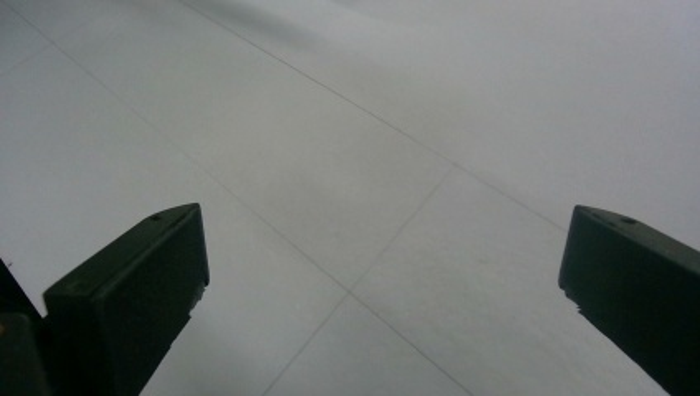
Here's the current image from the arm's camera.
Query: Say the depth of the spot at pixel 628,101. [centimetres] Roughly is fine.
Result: 21 cm
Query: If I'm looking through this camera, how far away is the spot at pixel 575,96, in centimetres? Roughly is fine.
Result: 22 cm
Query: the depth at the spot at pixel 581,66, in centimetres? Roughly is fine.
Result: 23 cm
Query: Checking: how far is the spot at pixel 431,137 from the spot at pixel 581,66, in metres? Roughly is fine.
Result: 0.11 m
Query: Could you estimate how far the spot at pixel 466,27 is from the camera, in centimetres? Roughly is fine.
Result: 25 cm
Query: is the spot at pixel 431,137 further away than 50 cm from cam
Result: No
